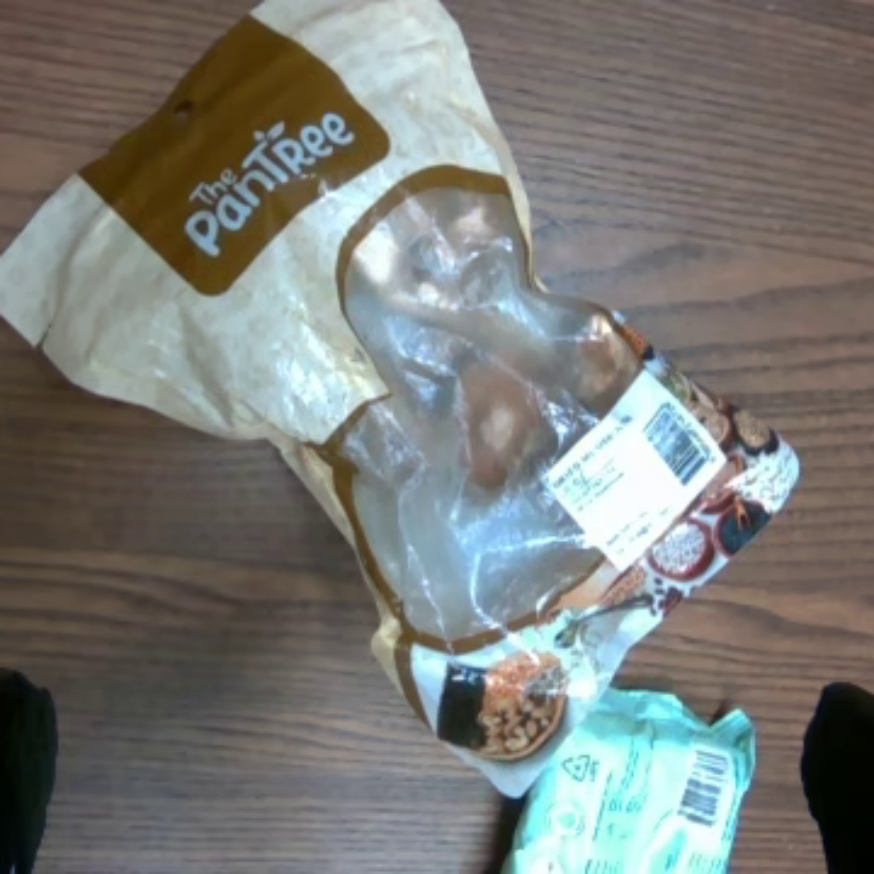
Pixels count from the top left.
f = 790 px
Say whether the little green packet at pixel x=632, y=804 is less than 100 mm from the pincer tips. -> No.
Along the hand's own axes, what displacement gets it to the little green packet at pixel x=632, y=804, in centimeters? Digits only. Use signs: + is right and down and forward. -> (6.9, 14.9, 10.8)
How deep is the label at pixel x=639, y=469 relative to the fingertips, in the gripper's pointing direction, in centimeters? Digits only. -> 13.4
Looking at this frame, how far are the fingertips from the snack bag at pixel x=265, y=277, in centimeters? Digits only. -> 13.3
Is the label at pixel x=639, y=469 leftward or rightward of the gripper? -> right
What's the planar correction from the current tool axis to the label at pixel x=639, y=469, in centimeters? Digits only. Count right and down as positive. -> (6.4, 3.8)
